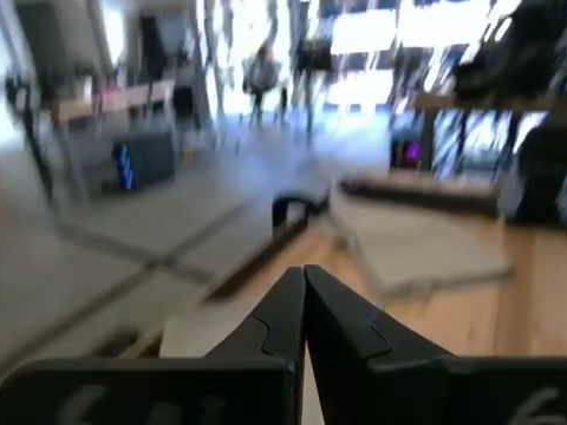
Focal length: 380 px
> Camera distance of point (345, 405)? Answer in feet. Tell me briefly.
Measured from the camera, point (345, 405) is 0.2 ft away.
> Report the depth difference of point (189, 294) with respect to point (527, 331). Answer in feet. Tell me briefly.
Point (189, 294) is farther from the camera than point (527, 331) by 5.1 ft.
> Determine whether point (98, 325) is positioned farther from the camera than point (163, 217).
Nope.
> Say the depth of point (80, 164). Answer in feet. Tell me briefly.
The camera is separated from point (80, 164) by 10.8 ft.
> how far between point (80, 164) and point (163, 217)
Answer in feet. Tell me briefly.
As the crow flies, point (80, 164) to point (163, 217) is 3.3 ft.
